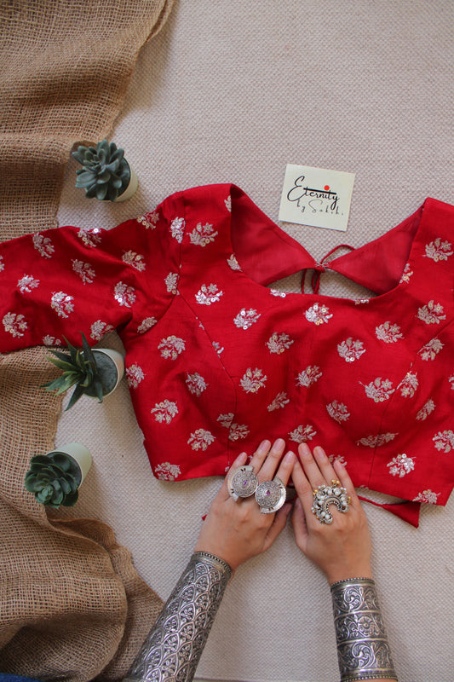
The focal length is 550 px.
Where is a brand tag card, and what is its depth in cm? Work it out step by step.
Location: (316, 197)
Edges: (282, 191), (350, 202)
Span in the image = sqrt((350 - 282)^2 + (202 - 191)^2) = 69 px
Actual span ≈ 8.3 cm
Distance = focal length * actual span / span in the image = 550 * 8.3 / 69 = 66.2 cm
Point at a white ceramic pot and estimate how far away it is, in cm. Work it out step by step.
Location: (77, 456)
Edges: (62, 445), (89, 467)
Span in the image = sqrt((89 - 62)^2 + (467 - 445)^2) = 35 px
Actual span ≈ 4.1 cm
Distance = focal length * actual span / span in the image = 550 * 4.1 / 35 = 64.4 cm
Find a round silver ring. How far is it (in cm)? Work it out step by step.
Location: (329, 499)
Edges: (315, 515), (342, 488)
Span in the image = sqrt((342 - 315)^2 + (515 - 488)^2) = 38 px
Actual span ≈ 4.4 cm
Distance = focal length * actual span / span in the image = 550 * 4.4 / 38 = 63.7 cm
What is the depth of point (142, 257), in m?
0.626
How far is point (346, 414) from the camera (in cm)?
60.2
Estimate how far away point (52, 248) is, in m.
0.619
